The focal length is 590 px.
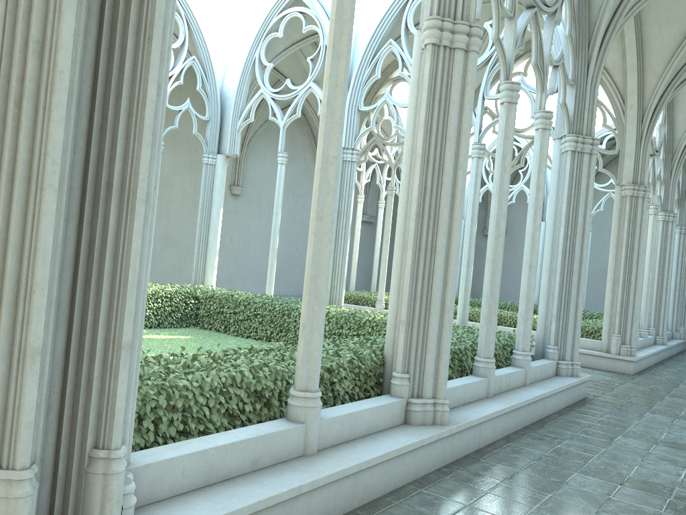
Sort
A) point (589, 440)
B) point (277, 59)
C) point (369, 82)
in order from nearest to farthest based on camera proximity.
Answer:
1. point (589, 440)
2. point (369, 82)
3. point (277, 59)

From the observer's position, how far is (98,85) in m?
2.69

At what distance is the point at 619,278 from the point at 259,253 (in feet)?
41.6

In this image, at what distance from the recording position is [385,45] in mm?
11581

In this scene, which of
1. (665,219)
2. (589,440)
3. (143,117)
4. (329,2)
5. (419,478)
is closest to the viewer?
(143,117)

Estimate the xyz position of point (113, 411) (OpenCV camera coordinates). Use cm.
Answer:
(-104, 70, 269)

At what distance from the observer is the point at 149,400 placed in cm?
396

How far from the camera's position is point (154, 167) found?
118 inches

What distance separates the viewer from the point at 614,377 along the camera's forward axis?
11.9m

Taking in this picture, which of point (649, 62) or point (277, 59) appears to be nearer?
point (649, 62)

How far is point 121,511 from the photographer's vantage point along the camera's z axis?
2.80m

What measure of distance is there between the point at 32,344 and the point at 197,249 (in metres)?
12.0

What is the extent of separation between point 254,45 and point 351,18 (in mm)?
10064

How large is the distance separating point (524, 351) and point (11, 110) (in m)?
7.02

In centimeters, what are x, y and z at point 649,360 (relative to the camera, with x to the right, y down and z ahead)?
(735, 247, 1425)

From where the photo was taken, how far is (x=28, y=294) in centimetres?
236

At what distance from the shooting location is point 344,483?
13.6 feet

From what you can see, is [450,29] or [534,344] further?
[534,344]

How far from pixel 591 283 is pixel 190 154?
685 inches

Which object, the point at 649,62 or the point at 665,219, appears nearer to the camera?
the point at 649,62

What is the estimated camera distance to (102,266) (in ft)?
8.80

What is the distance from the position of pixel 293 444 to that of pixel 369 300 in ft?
43.8

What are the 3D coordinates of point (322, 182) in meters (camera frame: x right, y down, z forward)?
(-0.15, -0.54, 4.28)
